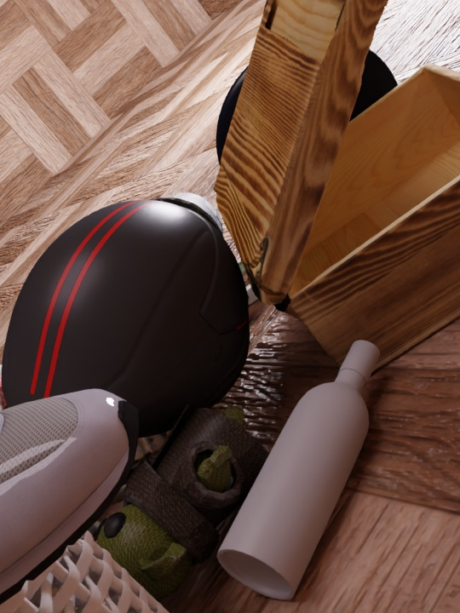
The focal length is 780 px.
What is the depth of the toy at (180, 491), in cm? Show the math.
Edges: (242, 413), (109, 553)
Physical span ≈ 13.9 cm
Span in pixels = √((242 − 109)² + (553 − 413)²) = 193 px
Depth = focal length × physical span / span in pixels = 780 × 13.9 / 193 = 56.2 cm
